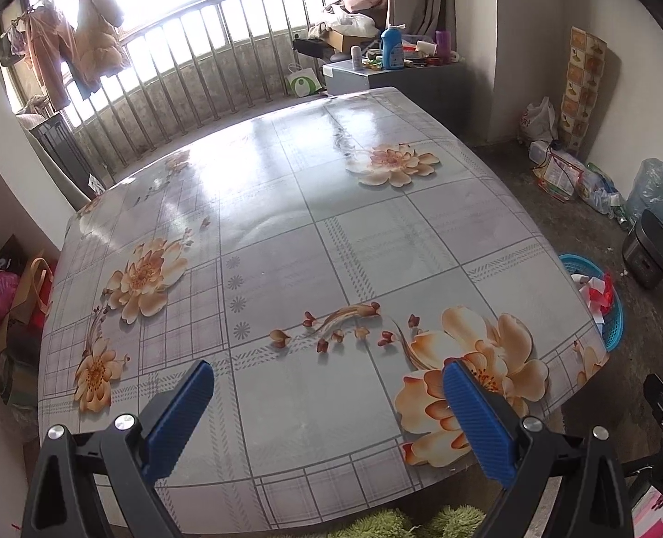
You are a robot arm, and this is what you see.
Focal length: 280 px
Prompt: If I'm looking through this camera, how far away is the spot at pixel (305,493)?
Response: 13.2 centimeters

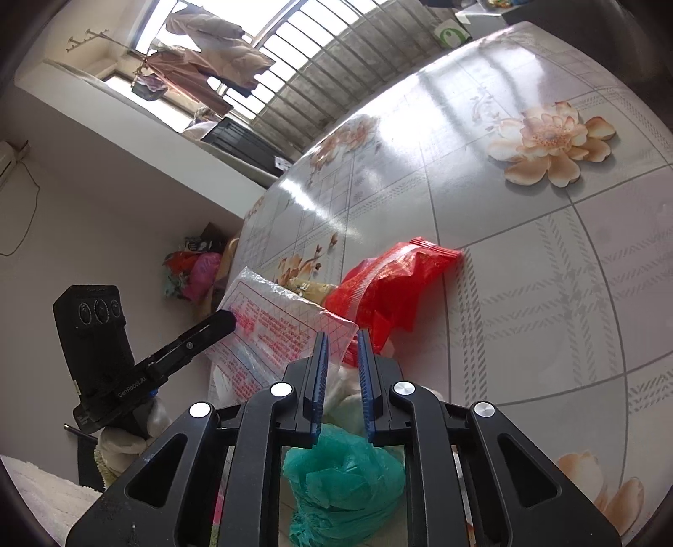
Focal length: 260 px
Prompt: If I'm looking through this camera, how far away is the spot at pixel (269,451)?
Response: 5.2 centimeters

